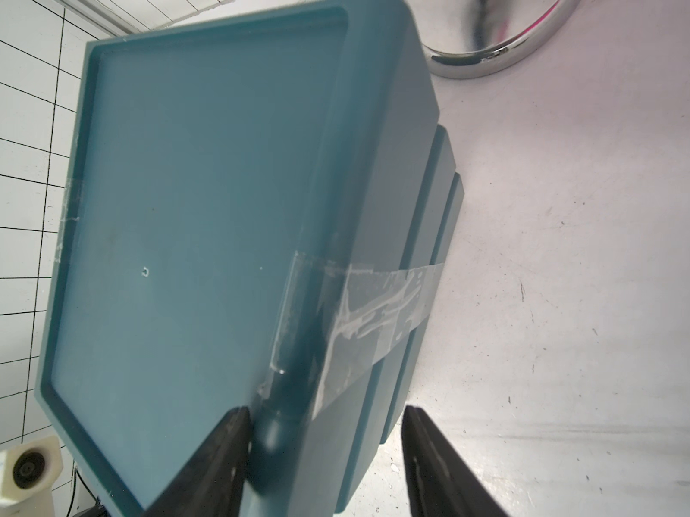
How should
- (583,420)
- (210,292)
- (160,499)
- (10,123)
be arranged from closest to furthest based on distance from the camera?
(160,499) < (210,292) < (583,420) < (10,123)

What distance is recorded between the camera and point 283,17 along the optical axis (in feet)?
0.299

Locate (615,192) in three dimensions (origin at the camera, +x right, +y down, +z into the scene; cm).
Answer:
(20.3, -4.7, 23.0)

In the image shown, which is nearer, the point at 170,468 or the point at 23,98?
the point at 170,468

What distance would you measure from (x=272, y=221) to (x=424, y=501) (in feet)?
0.282

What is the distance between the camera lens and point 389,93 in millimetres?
80

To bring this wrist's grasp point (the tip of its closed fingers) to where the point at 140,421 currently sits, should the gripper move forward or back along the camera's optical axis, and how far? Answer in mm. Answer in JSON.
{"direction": "forward", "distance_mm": 30}

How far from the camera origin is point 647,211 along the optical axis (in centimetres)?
22.2

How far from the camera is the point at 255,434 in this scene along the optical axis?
8.5cm

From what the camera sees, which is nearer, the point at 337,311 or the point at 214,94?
the point at 337,311

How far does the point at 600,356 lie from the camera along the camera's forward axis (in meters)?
0.229

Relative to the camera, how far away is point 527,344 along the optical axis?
0.249 meters

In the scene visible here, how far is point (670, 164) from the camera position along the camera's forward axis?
0.717 ft

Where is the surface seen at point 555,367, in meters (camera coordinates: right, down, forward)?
(0.166, 0.081, 0.240)

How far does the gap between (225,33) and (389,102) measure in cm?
7.4

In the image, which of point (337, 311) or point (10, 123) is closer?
point (337, 311)

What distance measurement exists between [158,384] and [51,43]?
0.714 m

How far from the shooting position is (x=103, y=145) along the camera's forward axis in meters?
0.146

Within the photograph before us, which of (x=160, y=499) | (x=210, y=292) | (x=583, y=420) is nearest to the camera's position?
(x=160, y=499)

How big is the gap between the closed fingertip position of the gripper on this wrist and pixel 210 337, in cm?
5.3

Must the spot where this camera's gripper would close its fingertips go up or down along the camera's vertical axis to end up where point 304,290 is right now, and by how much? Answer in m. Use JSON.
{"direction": "up", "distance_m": 0.042}

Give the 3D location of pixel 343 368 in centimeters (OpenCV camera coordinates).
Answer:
(-0.1, 3.5, 9.9)

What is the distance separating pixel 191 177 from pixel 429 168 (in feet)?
0.349

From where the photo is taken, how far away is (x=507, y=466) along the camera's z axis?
251 millimetres

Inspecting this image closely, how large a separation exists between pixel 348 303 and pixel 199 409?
0.073 meters

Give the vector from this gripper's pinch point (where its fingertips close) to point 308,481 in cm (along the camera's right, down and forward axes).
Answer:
(-0.8, 1.8, 0.0)

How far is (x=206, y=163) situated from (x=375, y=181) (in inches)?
2.69
